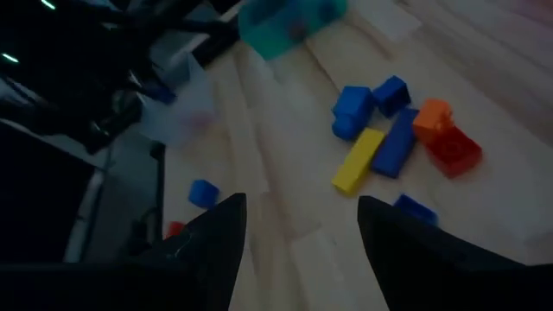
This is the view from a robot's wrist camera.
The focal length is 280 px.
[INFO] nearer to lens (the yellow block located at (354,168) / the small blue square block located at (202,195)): The yellow block
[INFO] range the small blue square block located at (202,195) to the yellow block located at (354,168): 8.2 inches
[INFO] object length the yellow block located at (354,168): 3.0 inches
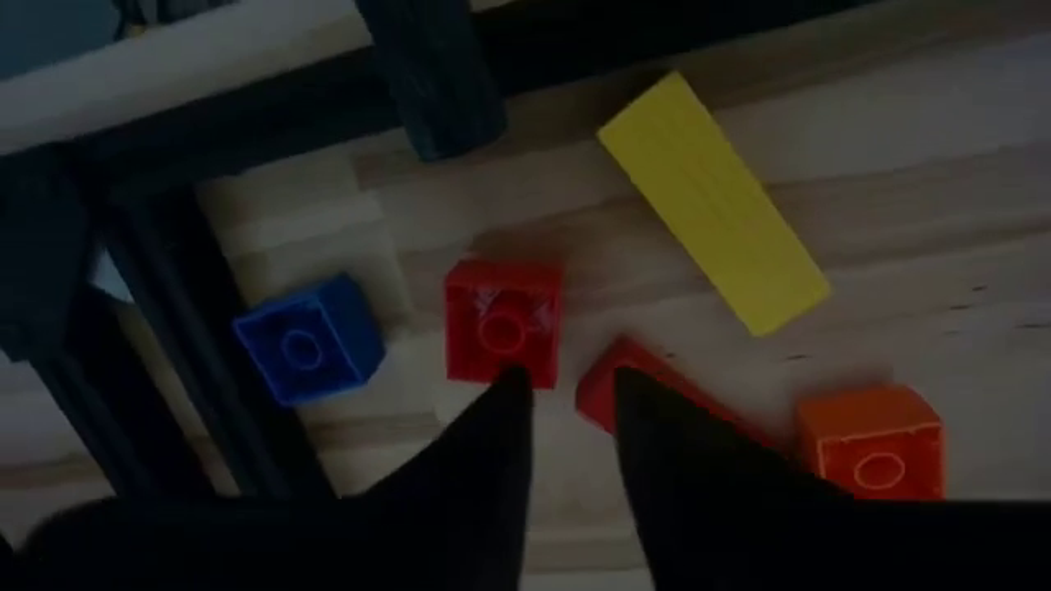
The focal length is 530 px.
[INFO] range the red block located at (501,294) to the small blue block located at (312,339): 2.4 inches
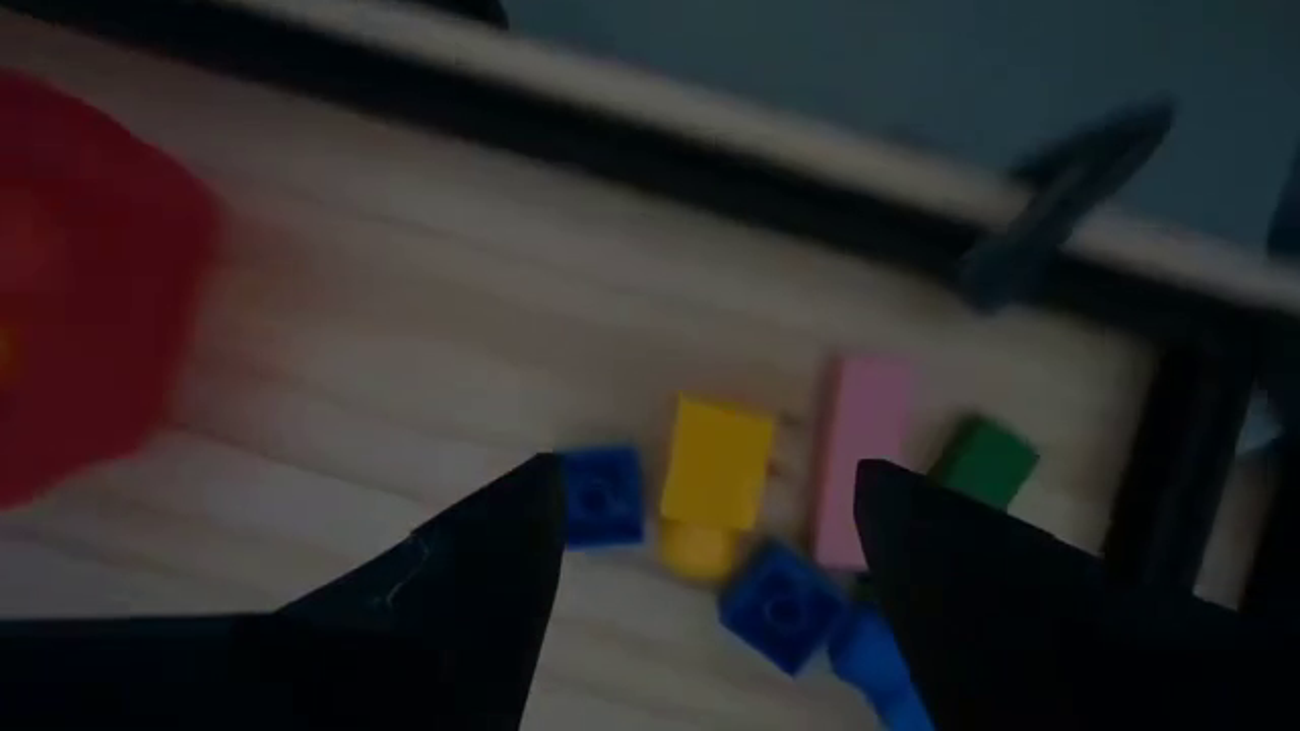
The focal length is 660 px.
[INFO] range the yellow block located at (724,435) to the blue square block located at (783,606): 2.6 inches
